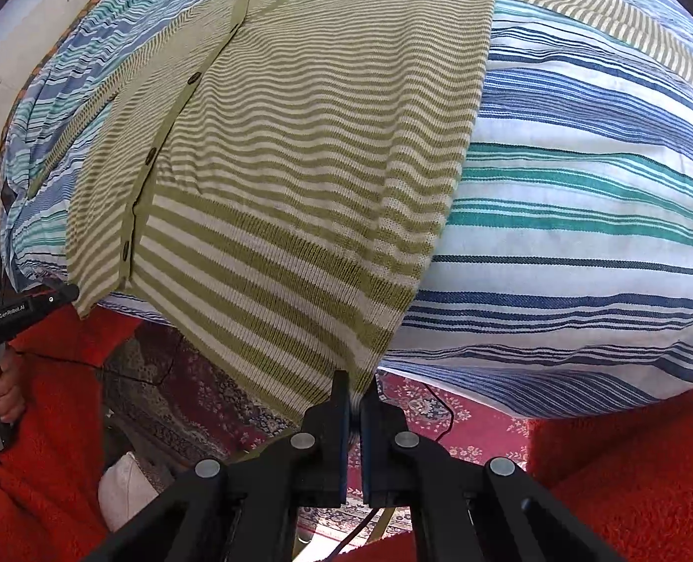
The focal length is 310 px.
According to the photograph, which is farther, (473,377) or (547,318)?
(473,377)

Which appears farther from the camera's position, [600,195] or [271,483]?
[600,195]

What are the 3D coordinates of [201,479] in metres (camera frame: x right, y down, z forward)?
(-0.035, 0.047, 0.056)

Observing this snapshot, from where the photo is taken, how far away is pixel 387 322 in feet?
0.366

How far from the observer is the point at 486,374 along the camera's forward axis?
126mm

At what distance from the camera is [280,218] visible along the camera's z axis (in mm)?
139

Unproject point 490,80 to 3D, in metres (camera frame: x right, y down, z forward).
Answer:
(0.077, -0.112, 0.127)

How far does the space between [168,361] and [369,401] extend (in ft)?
2.906

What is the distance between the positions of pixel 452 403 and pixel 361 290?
523 mm

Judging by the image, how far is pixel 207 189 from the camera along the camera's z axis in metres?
0.160

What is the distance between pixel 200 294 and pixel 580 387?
205mm

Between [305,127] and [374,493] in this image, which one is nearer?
[374,493]

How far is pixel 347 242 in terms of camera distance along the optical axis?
0.127m

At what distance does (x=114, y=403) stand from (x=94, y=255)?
3.366 ft

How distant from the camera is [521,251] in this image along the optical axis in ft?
0.338

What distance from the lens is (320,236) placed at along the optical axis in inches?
5.19

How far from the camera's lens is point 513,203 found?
0.352 ft

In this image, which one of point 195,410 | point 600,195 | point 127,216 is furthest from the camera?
point 195,410

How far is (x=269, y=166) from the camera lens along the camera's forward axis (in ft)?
0.479

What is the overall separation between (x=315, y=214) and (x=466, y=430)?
0.567 metres

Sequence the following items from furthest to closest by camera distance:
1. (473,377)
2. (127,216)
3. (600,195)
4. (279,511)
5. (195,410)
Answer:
(195,410)
(127,216)
(473,377)
(600,195)
(279,511)

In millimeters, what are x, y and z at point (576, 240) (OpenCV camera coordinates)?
(89, -18, 94)

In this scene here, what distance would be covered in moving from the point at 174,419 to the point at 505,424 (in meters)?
0.880
